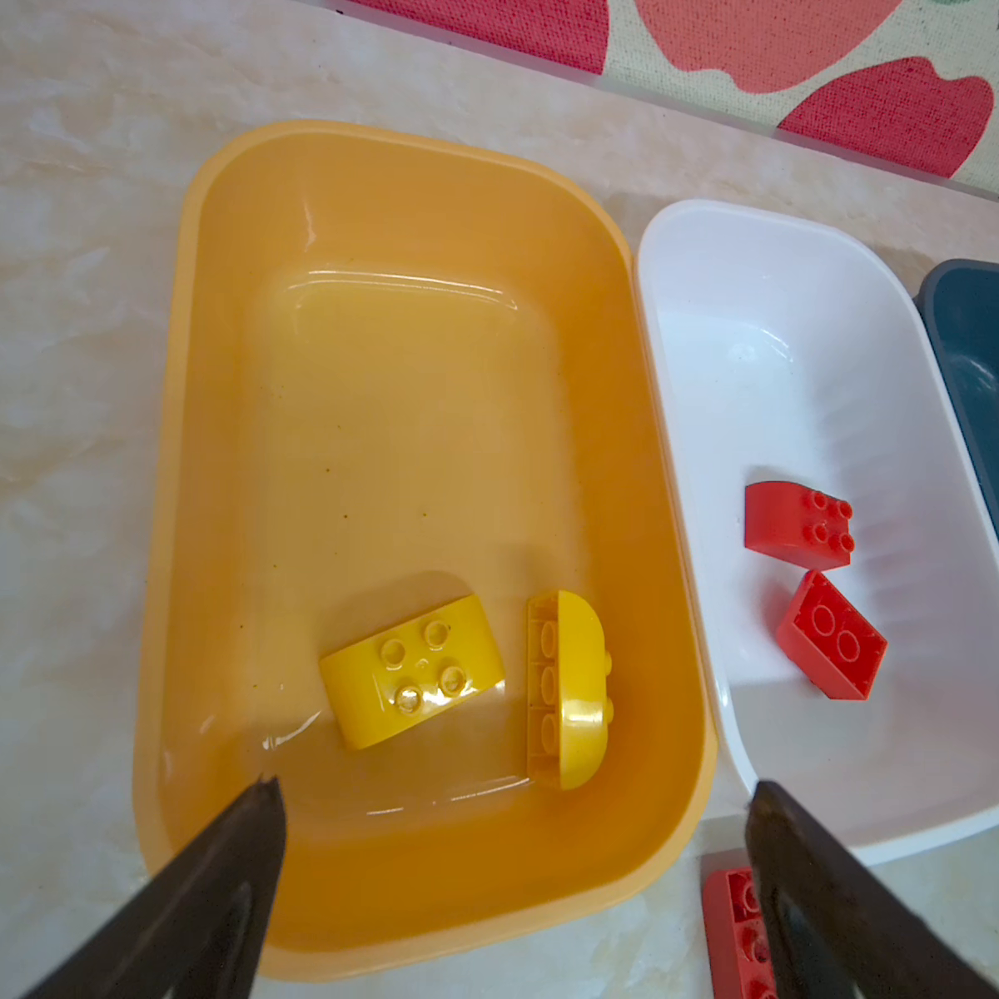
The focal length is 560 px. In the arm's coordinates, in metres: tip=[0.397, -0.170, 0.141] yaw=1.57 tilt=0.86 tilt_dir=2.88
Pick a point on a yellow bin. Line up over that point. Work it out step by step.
Yellow bin: at (412, 449)
Going straight down, the gripper lands at: (412, 757)
Error right in the picture ≈ -0.006 m
Error up in the picture ≈ 0.114 m
Picture right, in the arm's axes = (cos(yaw), sin(yaw)) = (cos(1.57), sin(1.57)) = (0.001, 1.000)
Picture up, in the arm's axes = (-sin(yaw), cos(yaw)) = (-1.000, 0.001)
Move = error right × picture right + error up × picture up = -0.006 × (0.001, 1.000) + 0.114 × (-1.000, 0.001) = (-0.114, -0.006) m
Goal = tip + move = (0.397, -0.170) + (-0.114, -0.006) = (0.283, -0.176) m
Distance to move = √((-0.114)² + (-0.006)²) = 0.114 m
Lined up before the move (within 0.02 m)? 0.114 ≥ 0.02, so no
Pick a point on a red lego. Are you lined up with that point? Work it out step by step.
Red lego: at (828, 639)
Going straight down, the gripper lands at: (412, 757)
Error right in the picture ≈ 0.183 m
Error up in the picture ≈ 0.041 m
Picture right, in the arm's axes = (cos(yaw), sin(yaw)) = (cos(1.57), sin(1.57)) = (0.001, 1.000)
Picture up, in the arm's axes = (-sin(yaw), cos(yaw)) = (-1.000, 0.001)
Move = error right × picture right + error up × picture up = 0.183 × (0.001, 1.000) + 0.041 × (-1.000, 0.001) = (-0.041, 0.183) m
Goal = tip + move = (0.397, -0.170) + (-0.041, 0.183) = (0.356, 0.013) m
Distance to move = √((-0.041)² + 0.183²) = 0.188 m
Lined up (within 0.02 m)? 0.188 ≥ 0.02, so no
